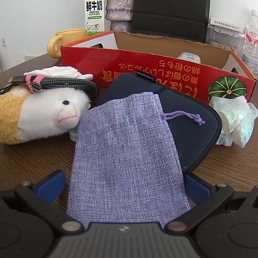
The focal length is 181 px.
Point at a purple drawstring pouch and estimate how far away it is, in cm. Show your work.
Location: (125, 159)
Opposite edges: (73, 159), (179, 159)
Apparent span = 179 - 73 = 106 px
Real span ≈ 8.6 cm
Depth = focal length * real span / apparent span = 181 * 8.6 / 106 = 14.7 cm
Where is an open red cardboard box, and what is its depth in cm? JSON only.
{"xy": [158, 72], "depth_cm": 25.3}
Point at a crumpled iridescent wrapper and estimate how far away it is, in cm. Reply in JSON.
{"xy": [233, 121], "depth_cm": 16.2}
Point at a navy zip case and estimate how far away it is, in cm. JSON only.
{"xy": [192, 126], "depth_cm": 14.7}
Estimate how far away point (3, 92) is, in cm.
18.0
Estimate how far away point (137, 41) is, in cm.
45.0
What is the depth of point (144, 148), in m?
0.148
